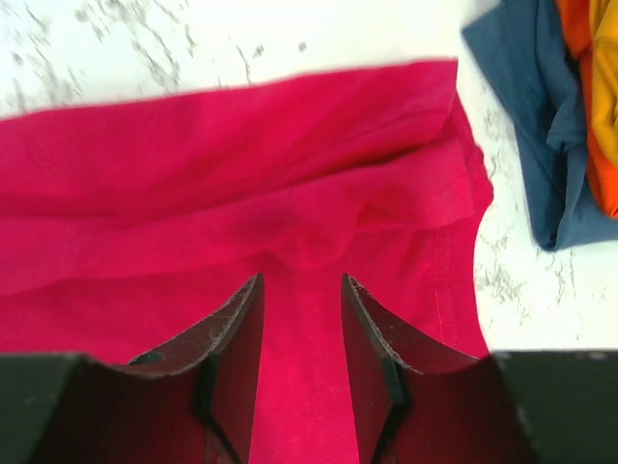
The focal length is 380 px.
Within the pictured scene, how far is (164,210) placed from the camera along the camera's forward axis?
0.199 metres

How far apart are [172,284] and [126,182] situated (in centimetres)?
5.9

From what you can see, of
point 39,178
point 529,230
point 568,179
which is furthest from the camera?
point 529,230

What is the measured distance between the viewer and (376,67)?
217 mm

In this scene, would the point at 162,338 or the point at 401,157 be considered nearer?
the point at 162,338

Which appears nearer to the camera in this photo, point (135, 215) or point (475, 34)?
point (135, 215)

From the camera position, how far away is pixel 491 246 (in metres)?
0.242

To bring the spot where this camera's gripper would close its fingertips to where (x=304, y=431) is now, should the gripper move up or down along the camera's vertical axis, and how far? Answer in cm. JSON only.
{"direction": "down", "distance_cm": 9.1}

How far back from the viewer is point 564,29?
210 millimetres

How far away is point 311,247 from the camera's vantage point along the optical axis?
0.707 ft

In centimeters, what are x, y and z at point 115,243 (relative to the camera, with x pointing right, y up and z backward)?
(-9.9, -0.5, -19.4)

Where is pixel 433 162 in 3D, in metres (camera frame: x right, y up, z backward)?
(0.072, 0.040, -0.215)

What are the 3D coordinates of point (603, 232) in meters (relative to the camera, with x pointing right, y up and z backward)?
(0.184, 0.000, -0.231)

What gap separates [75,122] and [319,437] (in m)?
0.214

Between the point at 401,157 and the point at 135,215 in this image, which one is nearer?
the point at 135,215

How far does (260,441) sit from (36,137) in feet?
0.644

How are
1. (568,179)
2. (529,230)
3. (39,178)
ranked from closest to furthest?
1. (39,178)
2. (568,179)
3. (529,230)

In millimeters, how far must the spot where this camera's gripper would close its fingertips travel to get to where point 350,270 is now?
76

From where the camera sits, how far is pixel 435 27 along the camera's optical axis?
239mm

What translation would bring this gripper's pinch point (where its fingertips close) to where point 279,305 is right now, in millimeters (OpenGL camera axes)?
(-13, -20, -62)

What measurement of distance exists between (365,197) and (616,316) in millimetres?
203

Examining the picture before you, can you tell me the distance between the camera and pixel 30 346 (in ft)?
0.602

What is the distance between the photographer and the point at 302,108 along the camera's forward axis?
8.49 inches

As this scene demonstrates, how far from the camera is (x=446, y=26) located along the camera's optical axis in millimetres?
241

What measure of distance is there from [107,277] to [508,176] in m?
0.248

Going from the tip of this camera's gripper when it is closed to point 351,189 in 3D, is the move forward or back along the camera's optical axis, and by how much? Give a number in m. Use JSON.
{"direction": "forward", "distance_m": 0.067}

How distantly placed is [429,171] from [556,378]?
19.5 centimetres
